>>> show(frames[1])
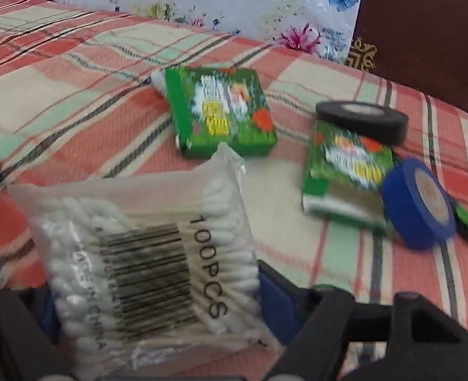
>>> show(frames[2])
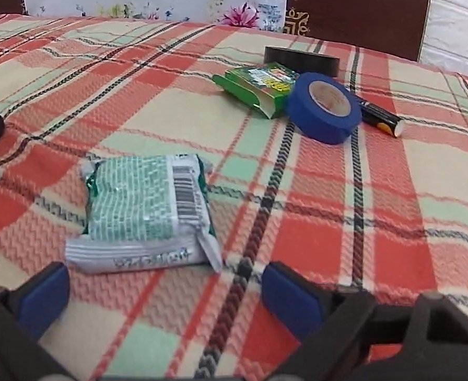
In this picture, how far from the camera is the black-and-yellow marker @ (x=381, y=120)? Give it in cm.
29.2 cm.
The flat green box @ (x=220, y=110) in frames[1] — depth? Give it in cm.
23.7 cm.
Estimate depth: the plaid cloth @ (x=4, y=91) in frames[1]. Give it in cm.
26.0 cm.
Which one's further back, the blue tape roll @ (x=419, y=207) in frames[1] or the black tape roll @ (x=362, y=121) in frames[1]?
The black tape roll.
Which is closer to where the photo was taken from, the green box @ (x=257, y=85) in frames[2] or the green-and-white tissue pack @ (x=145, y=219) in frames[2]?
The green-and-white tissue pack.
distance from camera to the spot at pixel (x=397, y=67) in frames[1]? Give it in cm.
44.6 cm.
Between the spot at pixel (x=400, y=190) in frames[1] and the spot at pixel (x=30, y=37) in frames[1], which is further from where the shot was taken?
The spot at pixel (x=30, y=37) in frames[1].
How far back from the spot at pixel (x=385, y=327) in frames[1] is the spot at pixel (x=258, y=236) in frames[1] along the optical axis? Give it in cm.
10.4 cm.
